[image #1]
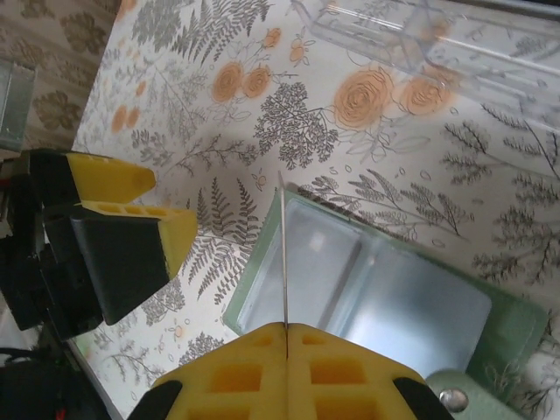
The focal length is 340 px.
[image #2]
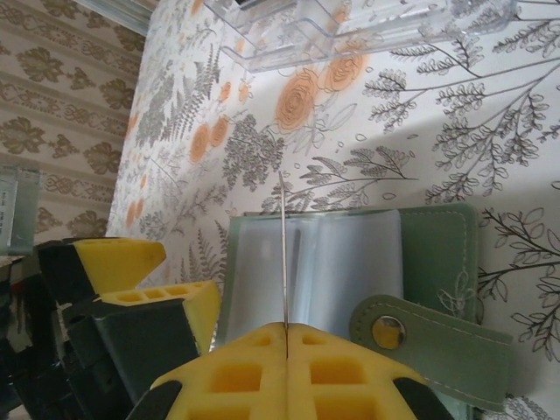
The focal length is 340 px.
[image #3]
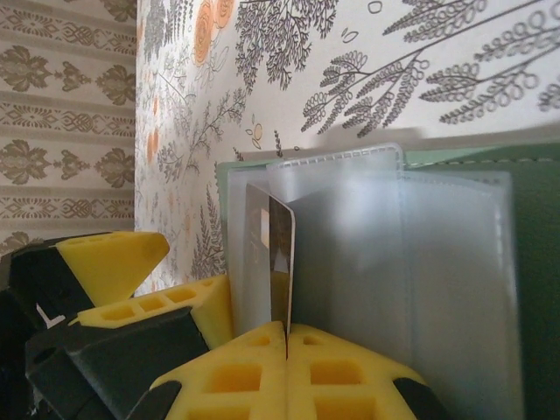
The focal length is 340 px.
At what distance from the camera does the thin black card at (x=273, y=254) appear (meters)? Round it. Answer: 0.11 m
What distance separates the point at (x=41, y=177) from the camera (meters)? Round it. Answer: 0.53 m
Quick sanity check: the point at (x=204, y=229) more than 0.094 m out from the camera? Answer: Yes
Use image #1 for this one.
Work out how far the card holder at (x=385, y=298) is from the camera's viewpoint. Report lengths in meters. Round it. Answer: 0.18 m
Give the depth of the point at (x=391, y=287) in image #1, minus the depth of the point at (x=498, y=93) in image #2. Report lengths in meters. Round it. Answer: 0.06 m
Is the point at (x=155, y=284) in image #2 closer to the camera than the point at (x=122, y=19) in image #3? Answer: Yes
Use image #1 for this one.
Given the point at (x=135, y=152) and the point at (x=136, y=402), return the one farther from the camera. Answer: The point at (x=135, y=152)
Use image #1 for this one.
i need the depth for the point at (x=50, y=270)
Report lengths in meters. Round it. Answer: 0.15 m
